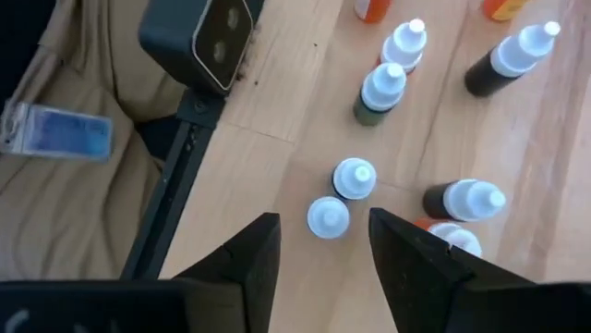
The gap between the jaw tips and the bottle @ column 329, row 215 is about 10 millimeters.
